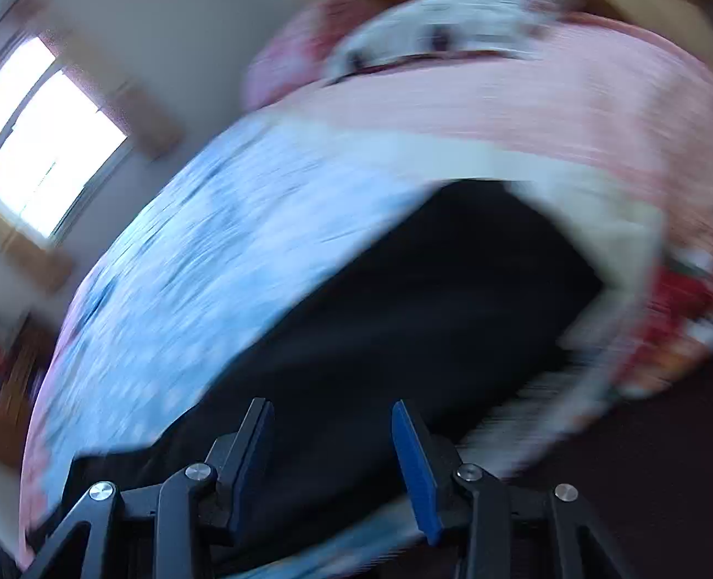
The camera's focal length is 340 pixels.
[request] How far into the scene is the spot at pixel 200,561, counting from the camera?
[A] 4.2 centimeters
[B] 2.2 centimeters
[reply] A
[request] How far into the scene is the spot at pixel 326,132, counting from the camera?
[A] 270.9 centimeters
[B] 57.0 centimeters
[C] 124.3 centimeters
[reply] B
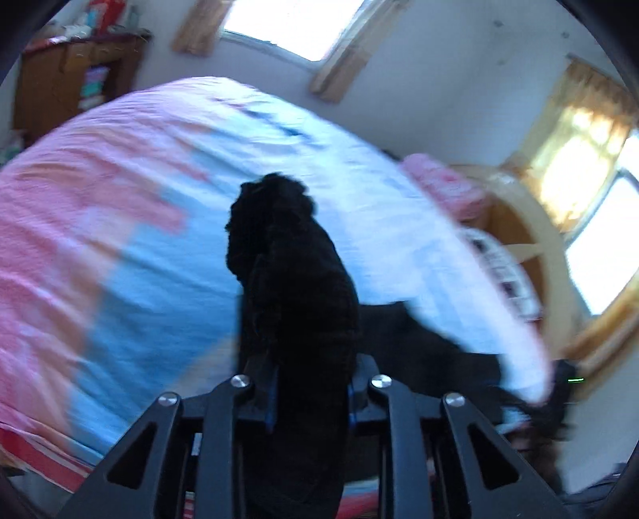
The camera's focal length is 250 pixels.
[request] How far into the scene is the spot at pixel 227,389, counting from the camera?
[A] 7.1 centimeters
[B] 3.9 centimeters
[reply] A
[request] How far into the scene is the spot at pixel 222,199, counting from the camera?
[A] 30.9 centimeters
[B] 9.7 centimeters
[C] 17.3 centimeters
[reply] A
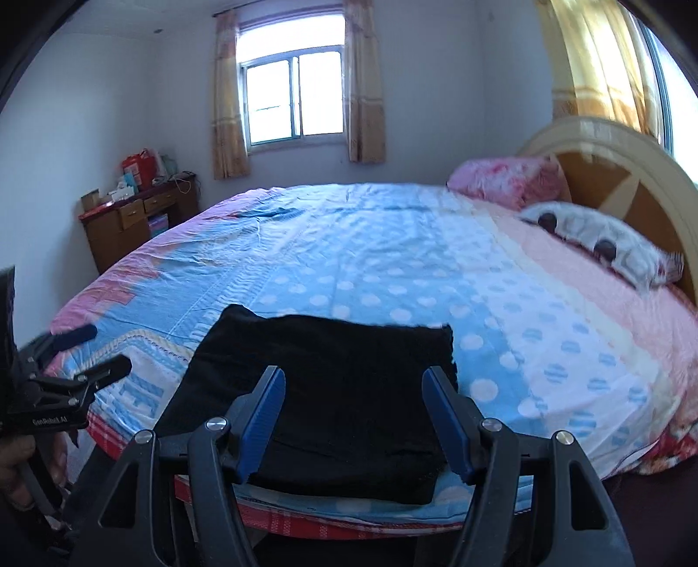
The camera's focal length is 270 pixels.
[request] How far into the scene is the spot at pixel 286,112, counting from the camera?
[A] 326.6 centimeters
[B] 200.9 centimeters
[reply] B
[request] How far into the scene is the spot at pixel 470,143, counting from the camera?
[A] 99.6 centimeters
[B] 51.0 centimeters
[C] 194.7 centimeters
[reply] C
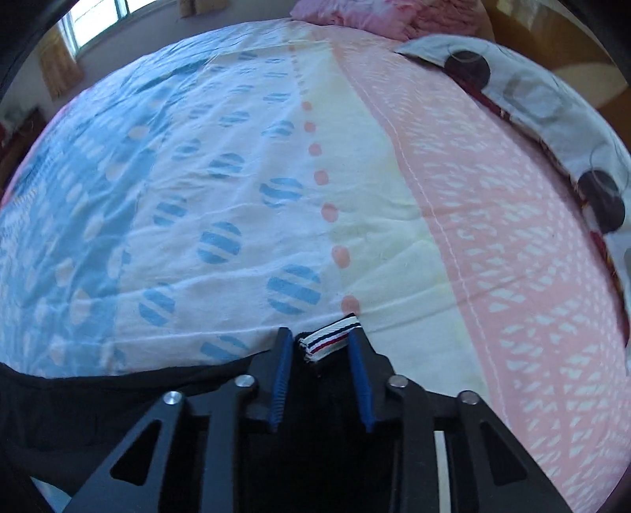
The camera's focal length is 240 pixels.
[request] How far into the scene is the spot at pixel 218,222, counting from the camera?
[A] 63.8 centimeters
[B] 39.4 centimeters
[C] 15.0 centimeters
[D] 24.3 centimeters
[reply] C
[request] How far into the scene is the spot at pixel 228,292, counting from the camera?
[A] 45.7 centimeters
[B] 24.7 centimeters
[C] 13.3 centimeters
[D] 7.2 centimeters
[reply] C
